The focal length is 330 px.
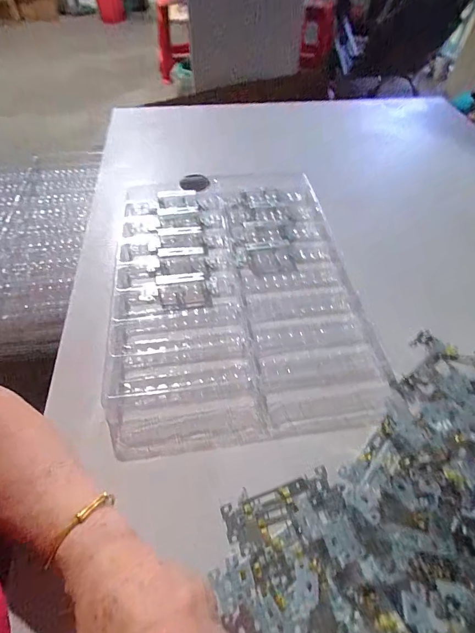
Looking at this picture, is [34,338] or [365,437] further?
[34,338]

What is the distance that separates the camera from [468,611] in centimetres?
25.5

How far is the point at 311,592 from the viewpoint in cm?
26.7

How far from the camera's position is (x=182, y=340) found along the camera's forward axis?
439 millimetres

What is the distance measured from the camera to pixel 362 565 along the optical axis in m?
0.29

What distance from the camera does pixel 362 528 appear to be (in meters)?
0.32

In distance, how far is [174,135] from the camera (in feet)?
3.11

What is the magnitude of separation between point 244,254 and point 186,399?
0.25m

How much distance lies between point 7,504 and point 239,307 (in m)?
0.33

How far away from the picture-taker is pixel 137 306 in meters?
0.48

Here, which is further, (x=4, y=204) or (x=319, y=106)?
(x=319, y=106)

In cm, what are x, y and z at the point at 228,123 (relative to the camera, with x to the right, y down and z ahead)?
(-2.4, -55.4, 95.0)

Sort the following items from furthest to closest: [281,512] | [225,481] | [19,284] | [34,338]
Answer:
1. [34,338]
2. [19,284]
3. [225,481]
4. [281,512]

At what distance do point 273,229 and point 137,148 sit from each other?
0.64 meters

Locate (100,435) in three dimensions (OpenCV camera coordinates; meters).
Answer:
(-0.156, 0.136, 0.378)

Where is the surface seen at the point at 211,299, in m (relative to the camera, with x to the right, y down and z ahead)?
(-0.037, -0.025, 0.482)

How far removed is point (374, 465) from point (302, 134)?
937mm

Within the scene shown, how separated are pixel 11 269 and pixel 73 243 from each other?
0.12 metres

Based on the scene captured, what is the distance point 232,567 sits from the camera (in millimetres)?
277

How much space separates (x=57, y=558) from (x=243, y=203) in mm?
567

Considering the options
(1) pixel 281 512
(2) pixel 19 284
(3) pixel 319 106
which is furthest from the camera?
(3) pixel 319 106

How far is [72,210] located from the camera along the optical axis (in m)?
0.72

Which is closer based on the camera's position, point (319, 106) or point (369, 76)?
point (319, 106)
